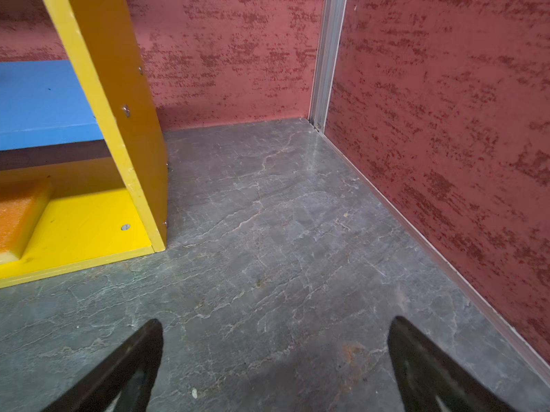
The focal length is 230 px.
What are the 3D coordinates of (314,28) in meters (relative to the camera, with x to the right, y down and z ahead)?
(0.081, -0.344, 0.470)

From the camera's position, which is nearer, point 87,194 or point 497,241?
point 497,241

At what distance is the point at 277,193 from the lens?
0.34 meters

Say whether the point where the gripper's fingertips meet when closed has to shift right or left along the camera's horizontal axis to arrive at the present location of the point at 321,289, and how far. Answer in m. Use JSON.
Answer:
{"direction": "right", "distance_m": 0.050}

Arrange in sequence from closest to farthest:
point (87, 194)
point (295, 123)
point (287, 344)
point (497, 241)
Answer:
point (287, 344) → point (497, 241) → point (87, 194) → point (295, 123)

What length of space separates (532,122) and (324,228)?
0.22m

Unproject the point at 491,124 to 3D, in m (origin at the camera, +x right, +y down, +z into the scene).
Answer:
(0.234, -0.083, 0.253)

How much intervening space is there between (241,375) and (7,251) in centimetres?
25.2

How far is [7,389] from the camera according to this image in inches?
6.77

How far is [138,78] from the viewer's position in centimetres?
25.9

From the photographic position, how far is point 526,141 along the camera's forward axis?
22.9 cm

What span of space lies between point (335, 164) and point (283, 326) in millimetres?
274

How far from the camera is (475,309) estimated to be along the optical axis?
0.764 feet

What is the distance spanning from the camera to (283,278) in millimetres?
248

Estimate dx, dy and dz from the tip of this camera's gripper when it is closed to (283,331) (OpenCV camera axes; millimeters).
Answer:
(10, 57, 115)

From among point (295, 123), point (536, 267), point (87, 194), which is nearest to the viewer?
point (536, 267)

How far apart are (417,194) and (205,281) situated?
1.064 feet

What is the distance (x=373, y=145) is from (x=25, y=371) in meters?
0.51

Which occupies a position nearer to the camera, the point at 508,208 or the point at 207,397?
the point at 207,397

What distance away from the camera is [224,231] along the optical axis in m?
0.29

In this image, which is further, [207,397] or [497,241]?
[497,241]

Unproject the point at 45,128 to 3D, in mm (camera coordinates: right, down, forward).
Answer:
(-154, -49, 151)

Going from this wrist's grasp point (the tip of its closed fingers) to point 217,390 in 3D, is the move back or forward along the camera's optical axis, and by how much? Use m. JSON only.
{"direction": "forward", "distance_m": 0.083}

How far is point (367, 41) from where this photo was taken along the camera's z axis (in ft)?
1.30

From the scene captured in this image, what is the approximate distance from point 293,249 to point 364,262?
82 mm

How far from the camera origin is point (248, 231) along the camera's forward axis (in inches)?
11.39

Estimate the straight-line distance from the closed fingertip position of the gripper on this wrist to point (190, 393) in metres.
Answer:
0.13
